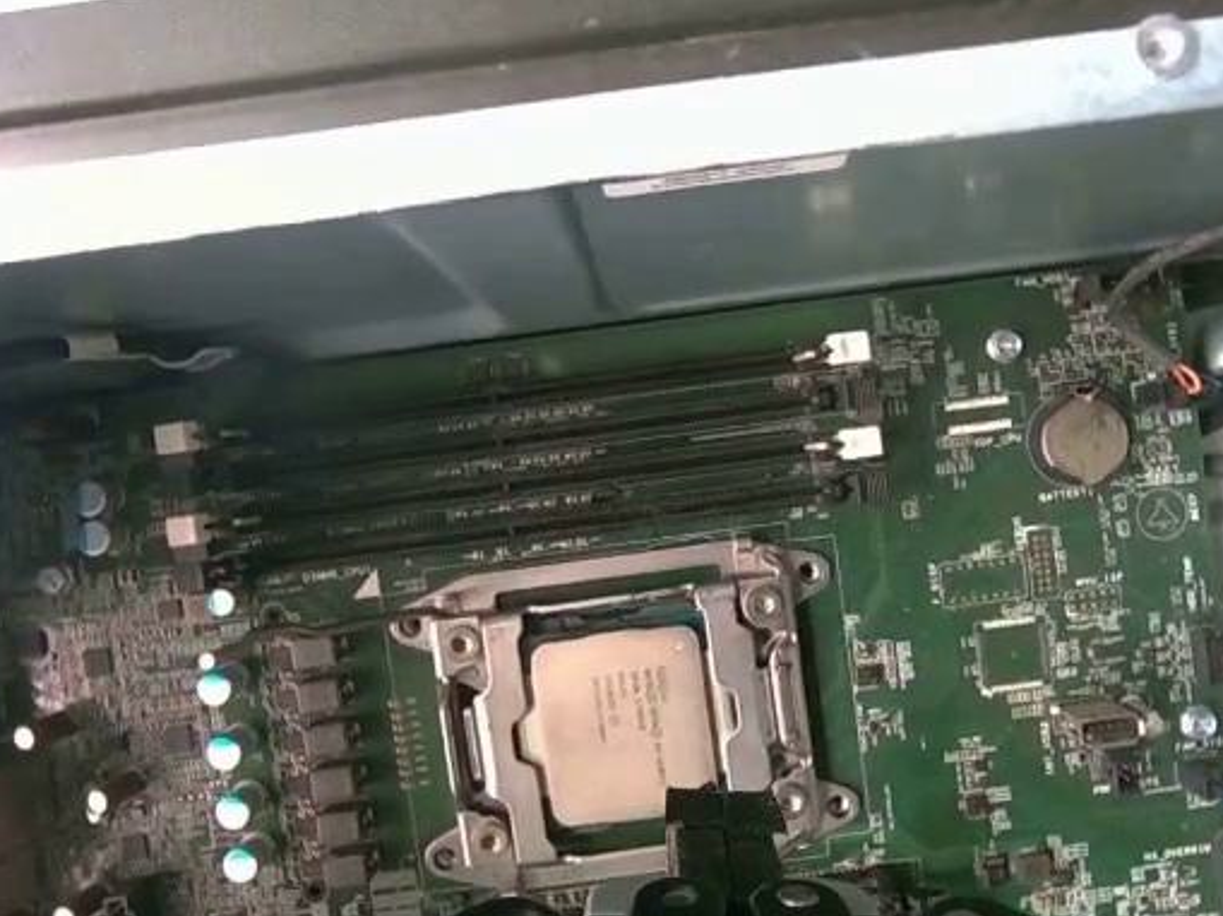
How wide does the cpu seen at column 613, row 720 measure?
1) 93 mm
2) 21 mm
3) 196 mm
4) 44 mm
4)
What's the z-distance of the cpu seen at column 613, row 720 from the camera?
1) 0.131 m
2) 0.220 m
2)
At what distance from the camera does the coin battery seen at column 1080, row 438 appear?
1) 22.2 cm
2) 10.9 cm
1)
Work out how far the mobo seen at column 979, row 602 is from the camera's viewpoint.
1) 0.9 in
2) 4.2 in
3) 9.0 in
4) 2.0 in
3)
